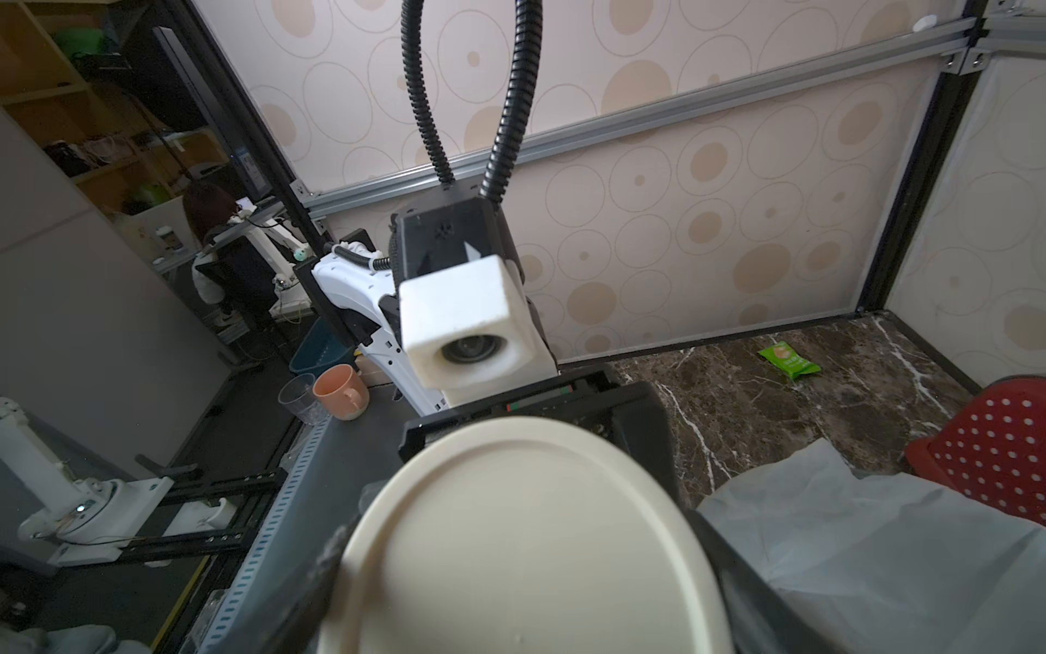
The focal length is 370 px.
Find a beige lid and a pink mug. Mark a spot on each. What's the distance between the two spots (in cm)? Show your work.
Beige lid: at (521, 543), depth ≈ 7.8 cm
Pink mug: at (339, 387), depth ≈ 77.3 cm
Difference in the image plane ≈ 39.2 cm
Depth difference = 77.3 - 7.8 = 69.5 cm
Straight-line distance = √(difference in the image plane² + depth difference²) = √(39.2² + 69.5²) = 79.8 cm
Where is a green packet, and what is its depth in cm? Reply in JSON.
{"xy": [782, 355], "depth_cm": 66.9}
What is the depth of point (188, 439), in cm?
214.3
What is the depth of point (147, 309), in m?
2.107
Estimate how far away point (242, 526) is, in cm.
70.3
